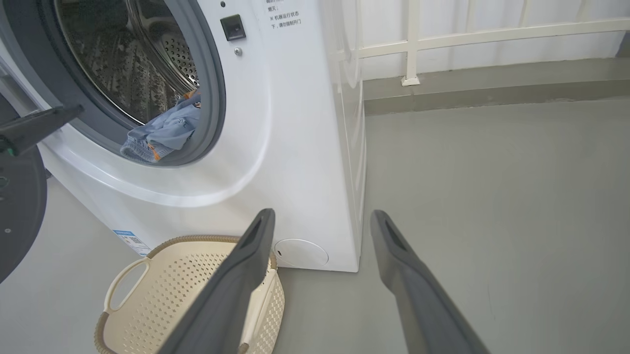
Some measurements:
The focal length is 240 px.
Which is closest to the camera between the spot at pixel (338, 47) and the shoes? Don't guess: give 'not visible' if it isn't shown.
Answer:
not visible
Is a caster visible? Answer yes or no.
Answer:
no
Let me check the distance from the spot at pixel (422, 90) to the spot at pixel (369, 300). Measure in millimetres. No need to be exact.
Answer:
786
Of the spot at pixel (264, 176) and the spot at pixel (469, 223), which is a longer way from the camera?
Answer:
spot at pixel (469, 223)
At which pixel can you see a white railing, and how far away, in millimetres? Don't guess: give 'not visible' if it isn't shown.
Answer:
(445, 42), 846 millimeters
